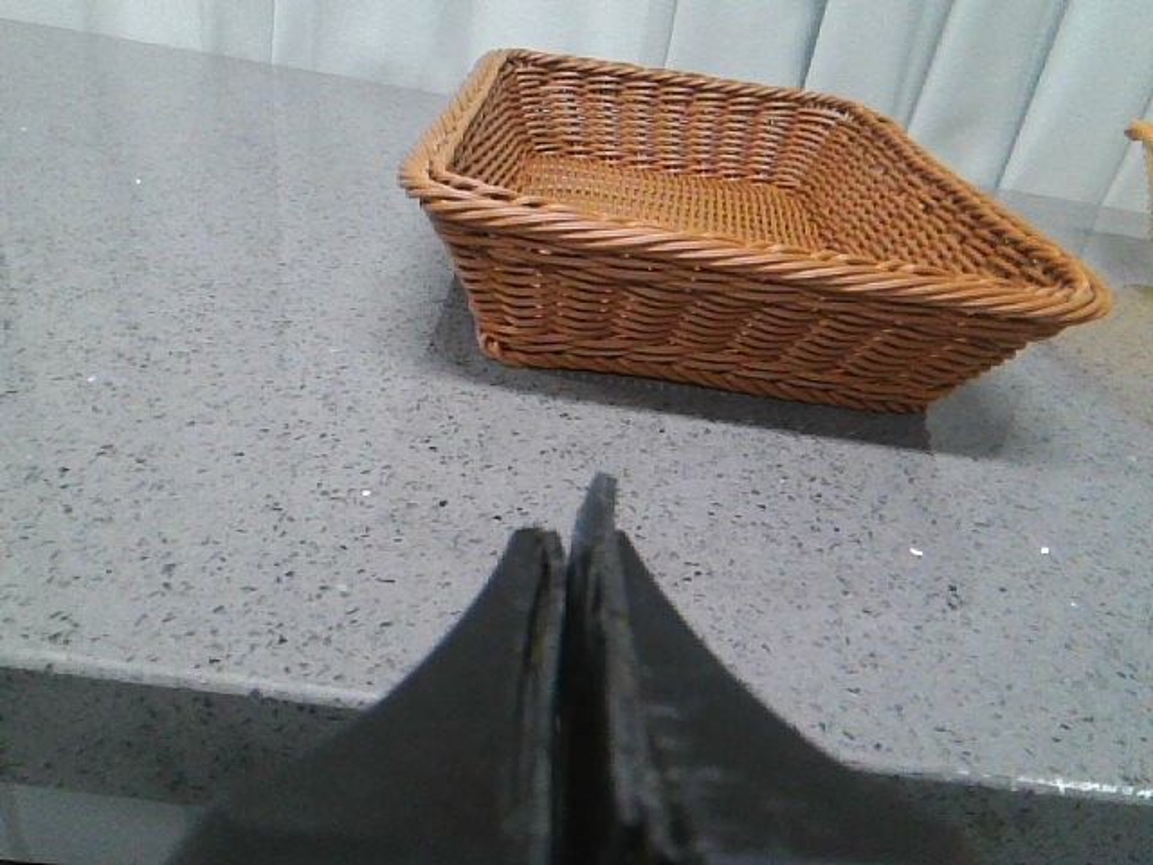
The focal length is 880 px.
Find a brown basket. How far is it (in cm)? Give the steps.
Position in the image: (721, 305)
Edges: (407, 193), (1101, 280)
Size in pixels = √((1101 - 407)² + (280 - 193)²) = 699 px
Real size ≈ 23.3 cm
Depth = focal length · real size / size in pixels = 880 · 23.3 / 699 = 29.3 cm
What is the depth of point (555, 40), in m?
0.727
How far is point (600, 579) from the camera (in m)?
0.100
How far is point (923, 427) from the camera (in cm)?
33.2
